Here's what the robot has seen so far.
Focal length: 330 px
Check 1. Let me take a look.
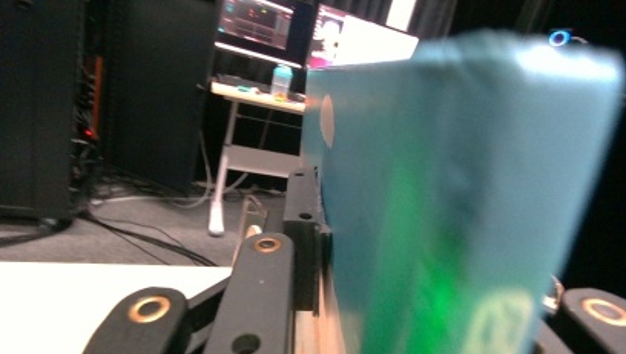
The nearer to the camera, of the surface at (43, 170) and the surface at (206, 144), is the surface at (43, 170).
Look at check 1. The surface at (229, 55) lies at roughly 1.79 m from the camera.
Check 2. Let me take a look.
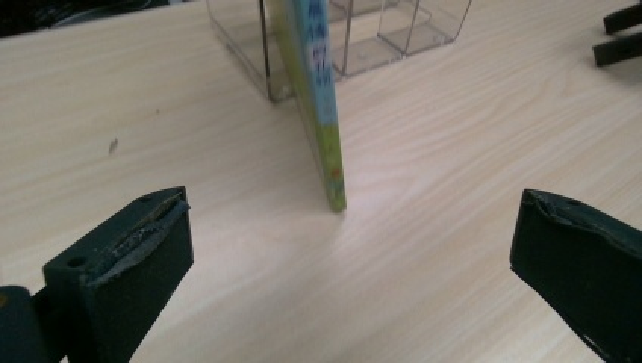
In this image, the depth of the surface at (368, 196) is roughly 0.24 m.
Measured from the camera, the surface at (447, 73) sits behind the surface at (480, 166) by 0.08 m.
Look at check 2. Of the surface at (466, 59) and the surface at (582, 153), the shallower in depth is the surface at (582, 153).
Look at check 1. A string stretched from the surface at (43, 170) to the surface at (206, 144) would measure 0.85 m.
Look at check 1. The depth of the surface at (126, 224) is 1.58 m.
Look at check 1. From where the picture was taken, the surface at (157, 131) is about 1.74 m away.
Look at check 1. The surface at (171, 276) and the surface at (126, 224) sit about 1.41 m from each other.
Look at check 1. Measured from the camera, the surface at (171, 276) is 0.38 m away.
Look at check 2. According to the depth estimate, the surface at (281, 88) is 0.30 m from the camera.
